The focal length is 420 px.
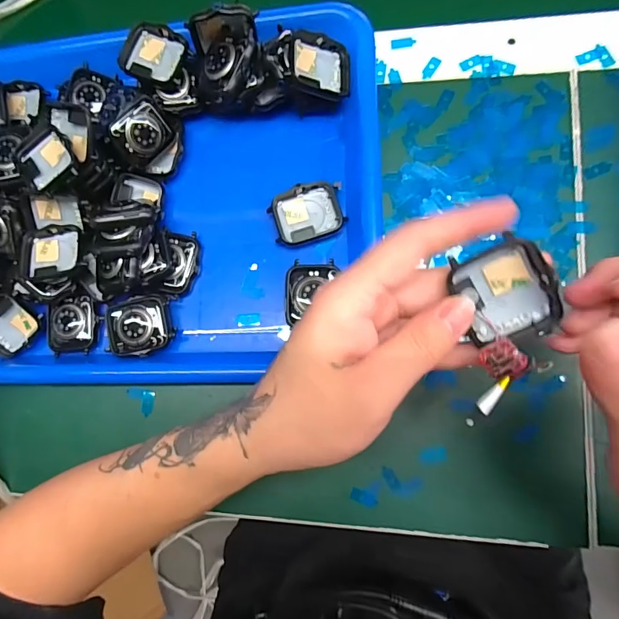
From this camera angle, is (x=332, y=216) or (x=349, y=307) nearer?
(x=349, y=307)

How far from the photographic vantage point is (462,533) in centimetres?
26.3

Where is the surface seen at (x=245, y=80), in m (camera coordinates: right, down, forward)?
(-0.044, -0.150, 0.276)

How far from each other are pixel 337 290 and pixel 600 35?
284 millimetres

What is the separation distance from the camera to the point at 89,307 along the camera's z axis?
0.921 feet

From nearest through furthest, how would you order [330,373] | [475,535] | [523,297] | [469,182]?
1. [330,373]
2. [523,297]
3. [475,535]
4. [469,182]

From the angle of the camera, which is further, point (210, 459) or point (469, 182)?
point (469, 182)

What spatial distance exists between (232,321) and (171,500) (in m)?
0.123

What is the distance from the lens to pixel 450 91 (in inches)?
12.07

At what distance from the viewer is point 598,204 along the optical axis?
0.291 meters

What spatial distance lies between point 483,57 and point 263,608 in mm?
473

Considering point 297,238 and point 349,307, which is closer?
point 349,307

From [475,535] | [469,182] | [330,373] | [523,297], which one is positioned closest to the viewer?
[330,373]

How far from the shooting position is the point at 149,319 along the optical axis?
10.53 inches

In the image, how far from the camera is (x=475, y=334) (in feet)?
0.649

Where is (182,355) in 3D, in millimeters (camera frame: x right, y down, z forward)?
(-89, 33, 279)

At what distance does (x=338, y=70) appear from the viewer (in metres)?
0.289

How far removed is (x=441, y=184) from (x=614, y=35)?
0.149 m

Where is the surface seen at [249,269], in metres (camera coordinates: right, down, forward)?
(-0.044, -0.028, 0.288)

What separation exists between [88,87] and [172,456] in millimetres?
273

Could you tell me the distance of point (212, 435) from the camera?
0.191 meters

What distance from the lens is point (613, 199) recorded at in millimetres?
290

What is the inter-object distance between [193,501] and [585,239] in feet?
0.930
